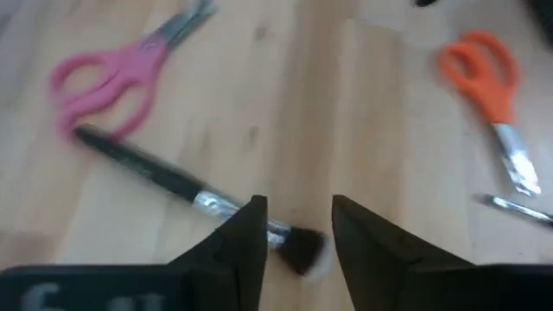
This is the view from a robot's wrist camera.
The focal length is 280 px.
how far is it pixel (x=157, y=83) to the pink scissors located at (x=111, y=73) 2.7cm
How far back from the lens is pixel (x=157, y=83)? 17.0cm
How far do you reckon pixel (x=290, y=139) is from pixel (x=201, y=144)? 5.3cm
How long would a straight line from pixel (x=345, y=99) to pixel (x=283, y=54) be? 5.1cm
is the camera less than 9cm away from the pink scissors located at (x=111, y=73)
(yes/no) No
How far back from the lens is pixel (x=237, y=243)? 6.6cm
